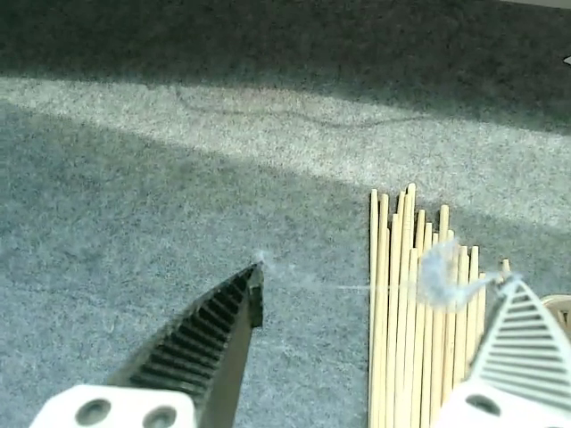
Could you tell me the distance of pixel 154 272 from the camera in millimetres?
289

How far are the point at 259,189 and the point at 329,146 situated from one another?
62mm

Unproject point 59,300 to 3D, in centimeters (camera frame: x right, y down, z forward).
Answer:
(-16.2, 6.3, 29.0)

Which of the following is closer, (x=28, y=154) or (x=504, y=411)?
(x=504, y=411)

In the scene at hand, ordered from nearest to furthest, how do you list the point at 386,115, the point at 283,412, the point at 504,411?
the point at 504,411 < the point at 283,412 < the point at 386,115

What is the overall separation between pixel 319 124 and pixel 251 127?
0.053m

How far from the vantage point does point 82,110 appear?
1.068 feet

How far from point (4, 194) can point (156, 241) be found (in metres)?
0.131

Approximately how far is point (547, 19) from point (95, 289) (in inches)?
15.57

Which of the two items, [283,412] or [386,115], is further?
[386,115]

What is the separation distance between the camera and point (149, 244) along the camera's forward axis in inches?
11.58

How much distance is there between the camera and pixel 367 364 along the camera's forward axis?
26.4cm

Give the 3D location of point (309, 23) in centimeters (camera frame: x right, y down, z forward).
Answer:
(1.9, -15.2, 32.4)

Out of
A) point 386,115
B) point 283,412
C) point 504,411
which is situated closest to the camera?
point 504,411

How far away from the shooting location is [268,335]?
0.894 feet

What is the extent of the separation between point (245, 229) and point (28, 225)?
0.167 meters

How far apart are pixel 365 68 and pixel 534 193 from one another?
152 mm

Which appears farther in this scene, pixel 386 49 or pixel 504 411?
pixel 386 49

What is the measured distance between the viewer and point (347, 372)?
0.263 meters

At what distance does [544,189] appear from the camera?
0.281 m

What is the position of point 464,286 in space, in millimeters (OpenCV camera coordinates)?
(117, 48, 265)

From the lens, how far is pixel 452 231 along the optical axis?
275 millimetres

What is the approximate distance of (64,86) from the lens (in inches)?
13.08
